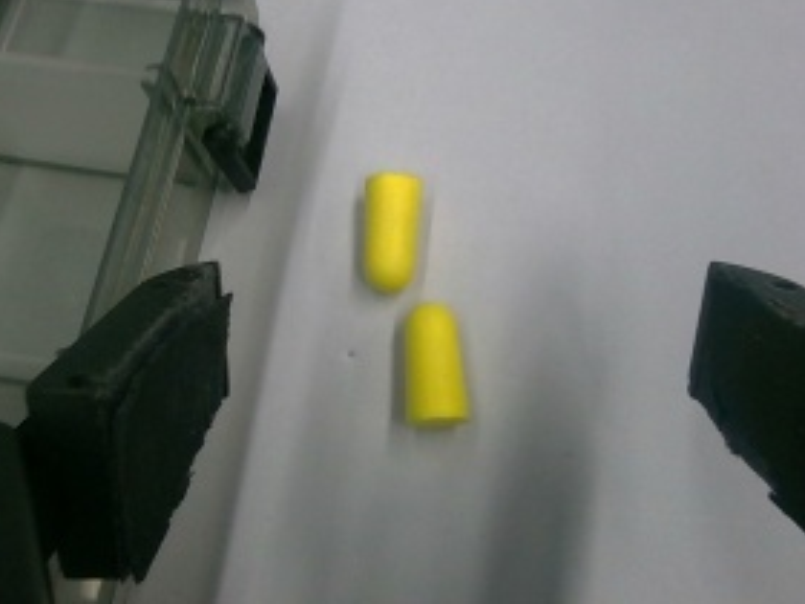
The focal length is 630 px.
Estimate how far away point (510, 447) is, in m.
0.130
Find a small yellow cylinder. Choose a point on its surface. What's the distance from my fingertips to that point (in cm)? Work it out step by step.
Where the fingertips would meet: pixel (458, 300), depth ≈ 11.4 cm
Small yellow cylinder: pixel (438, 395), depth ≈ 11.9 cm
Forward = object depth - fingertip depth = 11.9 - 11.4 = 0.5 cm
Right of the fingertips ≈ -0.3 cm
Down from the fingertips ≈ 1.9 cm
Straight-line distance = √(forward² + right² + down²) = √(0.5² + (-0.3)² + 1.9²) = 2.0 cm
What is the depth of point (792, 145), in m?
0.153
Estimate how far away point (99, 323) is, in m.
0.072
